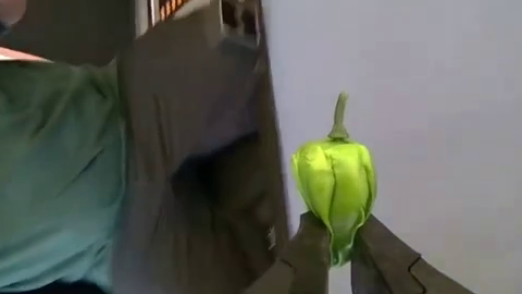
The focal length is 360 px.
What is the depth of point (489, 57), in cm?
21.5
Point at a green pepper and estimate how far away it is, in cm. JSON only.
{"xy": [333, 161], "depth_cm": 9.6}
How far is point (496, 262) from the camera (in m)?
0.204
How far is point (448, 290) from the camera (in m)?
0.061
